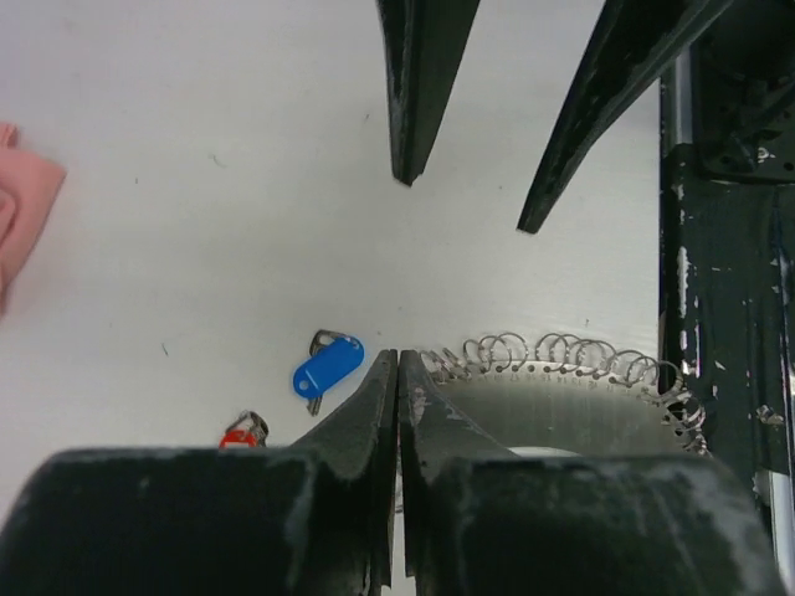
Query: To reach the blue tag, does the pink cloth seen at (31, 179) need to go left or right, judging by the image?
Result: right
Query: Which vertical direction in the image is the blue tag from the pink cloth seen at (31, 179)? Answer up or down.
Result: down
